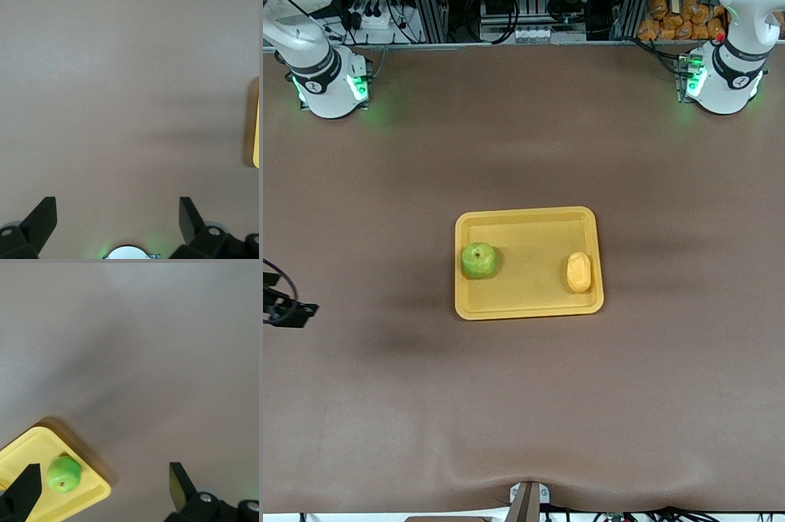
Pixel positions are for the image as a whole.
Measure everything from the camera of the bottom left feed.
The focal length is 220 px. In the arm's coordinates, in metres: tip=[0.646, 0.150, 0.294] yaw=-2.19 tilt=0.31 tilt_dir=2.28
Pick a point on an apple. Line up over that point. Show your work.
Apple: at (64, 474)
Going straight down, the gripper lands at: (124, 356)
Error right in the picture ≈ -0.132 m
Error up in the picture ≈ -0.259 m
Picture right, in the arm's axes = (cos(yaw), sin(yaw)) = (cos(-2.19), sin(-2.19)) = (-0.580, -0.814)
Picture up, in the arm's axes = (-sin(yaw), cos(yaw)) = (0.814, -0.580)
Move = error right × picture right + error up × picture up = -0.132 × (-0.580, -0.814) + (-0.259) × (0.814, -0.580) = (-0.134, 0.258) m
New position = tip + move = (0.646, 0.150) + (-0.134, 0.258) = (0.512, 0.408) m
Length of the move = √((-0.134)² + 0.258²) = 0.291 m
Lined up already (within 0.02 m)? 0.291 ≥ 0.02, so no
